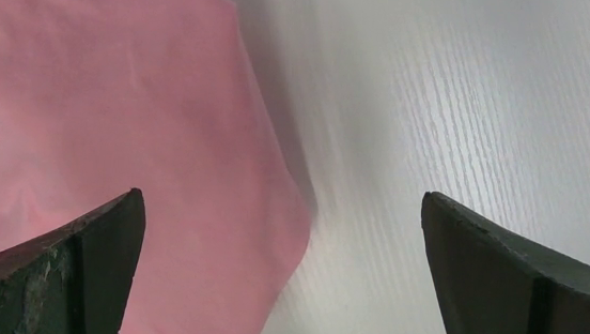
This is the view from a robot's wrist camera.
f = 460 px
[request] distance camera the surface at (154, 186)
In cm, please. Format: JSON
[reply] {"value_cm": 20.8}
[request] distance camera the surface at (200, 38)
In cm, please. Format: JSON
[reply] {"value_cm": 20.7}
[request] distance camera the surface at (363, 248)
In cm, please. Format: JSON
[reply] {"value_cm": 25.8}
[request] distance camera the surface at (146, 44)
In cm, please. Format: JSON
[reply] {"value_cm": 20.3}
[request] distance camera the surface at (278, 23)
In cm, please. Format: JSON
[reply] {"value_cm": 24.1}
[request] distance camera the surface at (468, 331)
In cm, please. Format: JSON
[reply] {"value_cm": 11.3}
